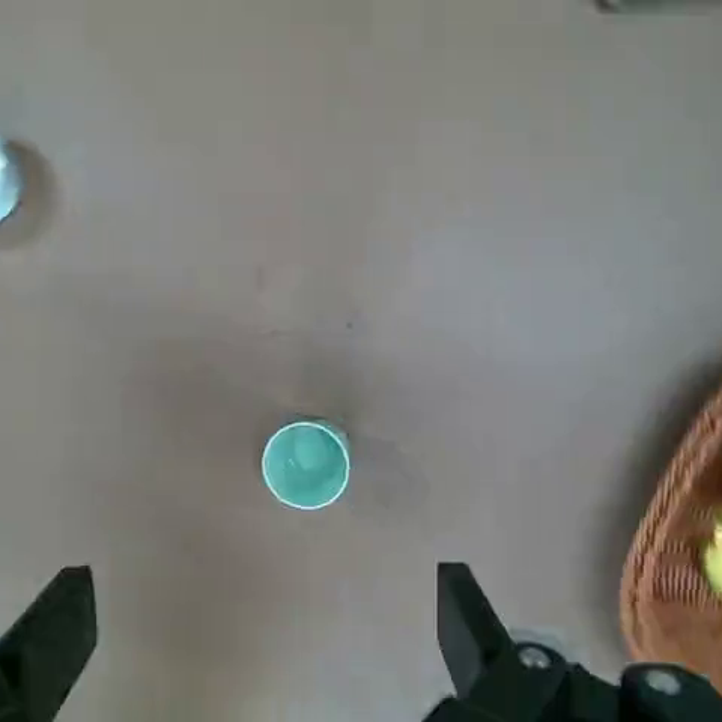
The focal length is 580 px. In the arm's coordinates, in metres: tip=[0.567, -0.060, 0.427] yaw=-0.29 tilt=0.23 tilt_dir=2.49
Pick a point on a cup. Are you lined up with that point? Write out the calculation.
Cup: at (304, 465)
Spot straight below the gripper: (387, 403)
Error right in the image ≈ -0.079 m
Error up in the image ≈ -0.061 m
Image right, in the arm's axes = (cos(yaw), sin(yaw)) = (cos(-0.29), sin(-0.29)) = (0.958, -0.286)
Image up, in the arm's axes = (-sin(yaw), cos(yaw)) = (0.286, 0.958)
Move = error right × image right + error up × image up = -0.079 × (0.958, -0.286) + (-0.061) × (0.286, 0.958) = (-0.093, -0.036) m
Goal = tip + move = (0.567, -0.060) + (-0.093, -0.036) = (0.474, -0.096) m
Length of the move = √((-0.093)² + (-0.036)²) = 0.100 m
Lined up (within 0.02 m)? 0.100 ≥ 0.02, so no
